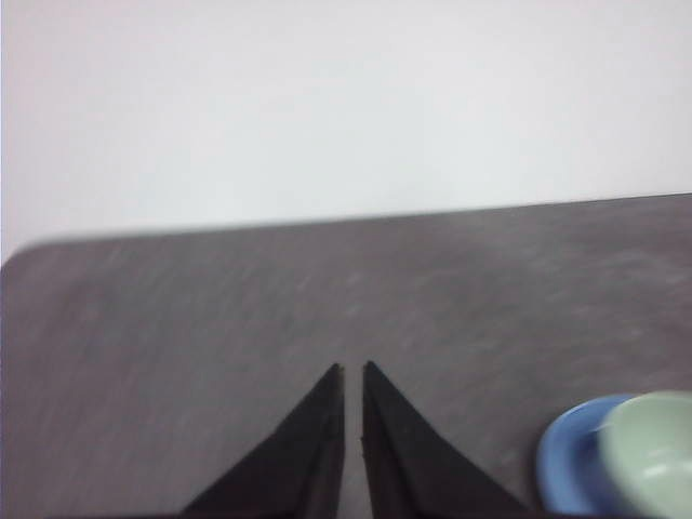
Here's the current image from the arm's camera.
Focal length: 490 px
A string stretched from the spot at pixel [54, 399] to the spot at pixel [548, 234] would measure 67.9cm.
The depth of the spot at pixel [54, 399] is 43.8cm.
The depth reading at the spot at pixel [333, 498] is 10.4cm.
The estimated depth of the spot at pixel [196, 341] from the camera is 51.4cm.
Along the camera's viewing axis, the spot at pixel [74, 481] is 36.2cm out.
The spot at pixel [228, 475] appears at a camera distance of 7.6cm.
